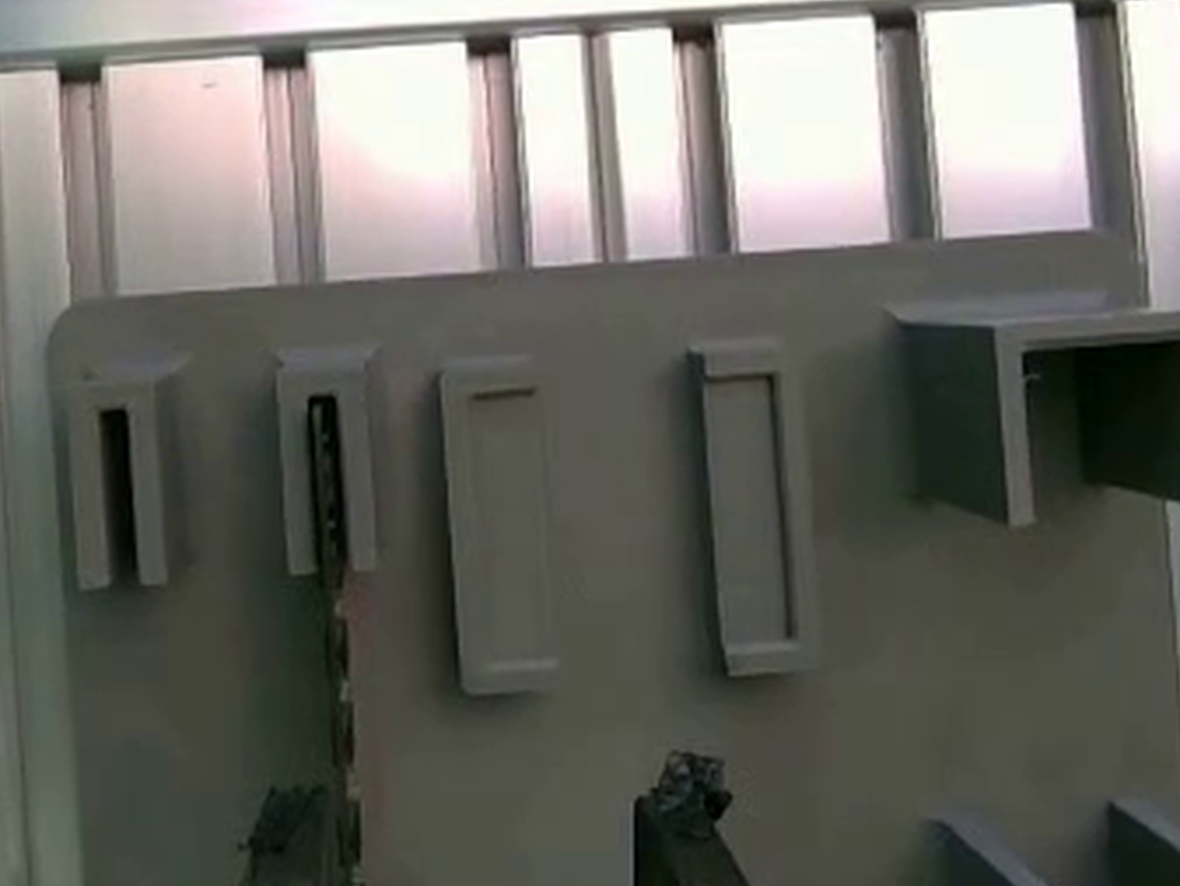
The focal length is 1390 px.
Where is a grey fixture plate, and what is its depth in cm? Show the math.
Position in the image: (957, 663)
Edges: (78, 705), (1171, 629)
Size in pixels = sqrt((1171 - 78)**2 + (705 - 629)**2) = 1096 px
Real size ~ 20.6 cm
Distance = focal length * real size / size in pixels = 1390 * 20.6 / 1096 = 26.1 cm
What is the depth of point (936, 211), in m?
0.27
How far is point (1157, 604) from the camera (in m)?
0.26
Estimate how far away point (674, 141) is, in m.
0.27
